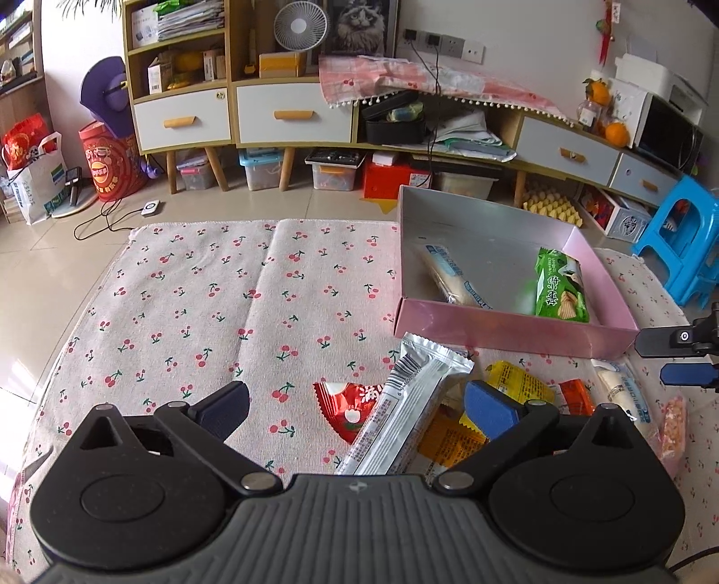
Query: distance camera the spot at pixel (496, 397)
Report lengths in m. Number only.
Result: 0.109
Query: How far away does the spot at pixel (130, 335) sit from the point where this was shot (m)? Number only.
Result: 0.247
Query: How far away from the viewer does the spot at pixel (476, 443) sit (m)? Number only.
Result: 0.188
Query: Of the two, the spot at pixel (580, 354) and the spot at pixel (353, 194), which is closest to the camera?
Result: spot at pixel (580, 354)
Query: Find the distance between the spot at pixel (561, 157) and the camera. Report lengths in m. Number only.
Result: 0.917
